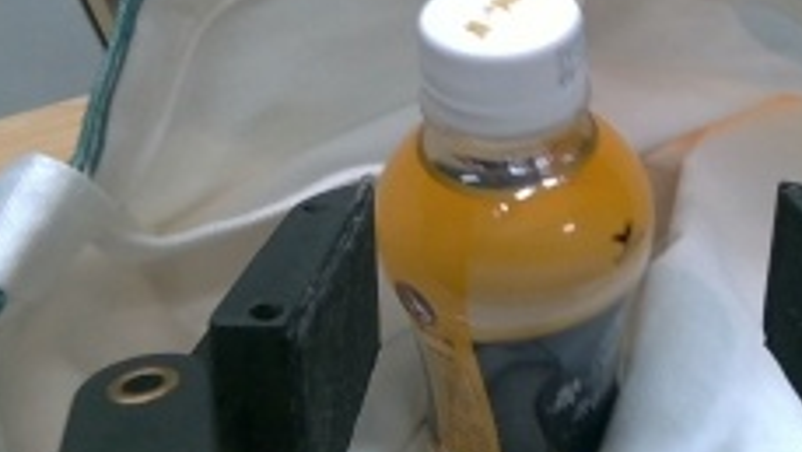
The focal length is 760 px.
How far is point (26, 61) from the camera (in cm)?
128.3
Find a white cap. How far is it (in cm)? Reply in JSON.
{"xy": [506, 82], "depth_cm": 13.0}
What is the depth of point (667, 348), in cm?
20.5
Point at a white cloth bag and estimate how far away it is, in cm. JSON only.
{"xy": [253, 99], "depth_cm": 20.8}
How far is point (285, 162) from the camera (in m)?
0.230
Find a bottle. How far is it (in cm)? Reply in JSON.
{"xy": [513, 201], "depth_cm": 14.4}
